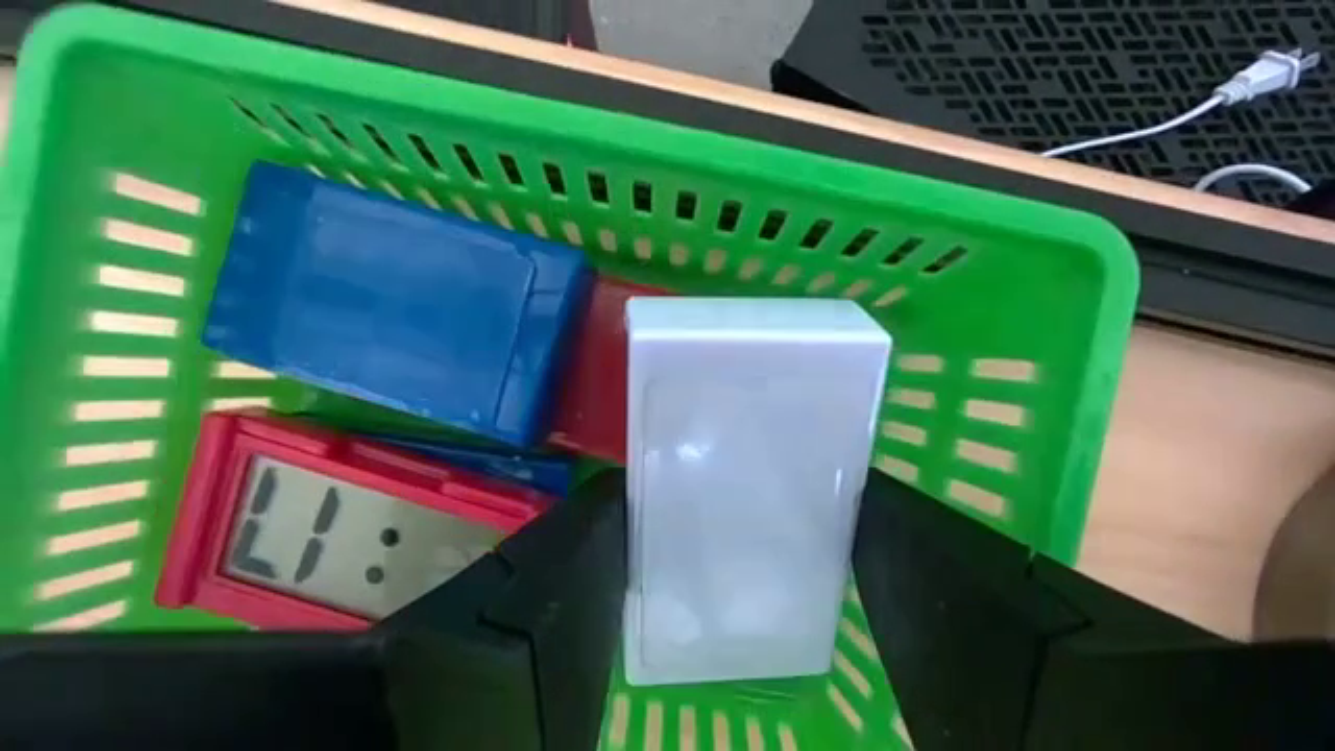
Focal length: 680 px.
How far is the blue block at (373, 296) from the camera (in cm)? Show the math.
True span ≈ 5.8 cm
Opposite edges: (227, 253), (559, 351)
Apparent span = √((559 − 227)² + (351 − 253)²) = 346 px
Distance = focal length × true span / apparent span = 680 × 5.8 / 346 = 11.4 cm
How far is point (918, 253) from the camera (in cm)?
10.5
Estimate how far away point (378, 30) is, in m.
0.137
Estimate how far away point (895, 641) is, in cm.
8.7
